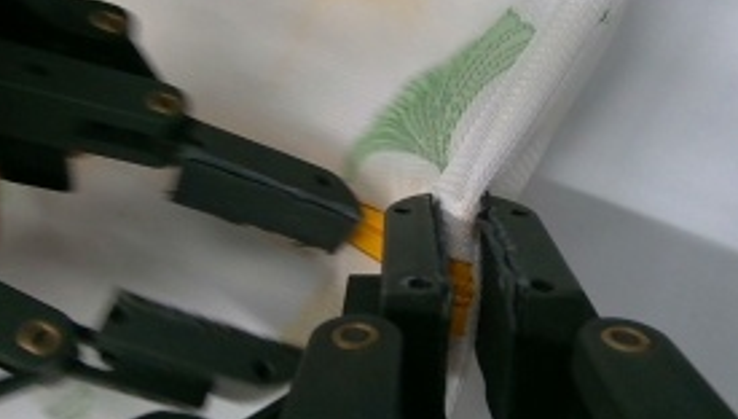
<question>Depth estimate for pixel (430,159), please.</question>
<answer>137 mm, roughly.</answer>
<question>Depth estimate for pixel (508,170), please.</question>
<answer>114 mm, roughly.</answer>
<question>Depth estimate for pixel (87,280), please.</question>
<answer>195 mm, roughly.</answer>
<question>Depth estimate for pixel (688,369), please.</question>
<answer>59 mm, roughly.</answer>
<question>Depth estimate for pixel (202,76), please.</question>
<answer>197 mm, roughly.</answer>
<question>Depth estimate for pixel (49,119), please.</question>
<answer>130 mm, roughly.</answer>
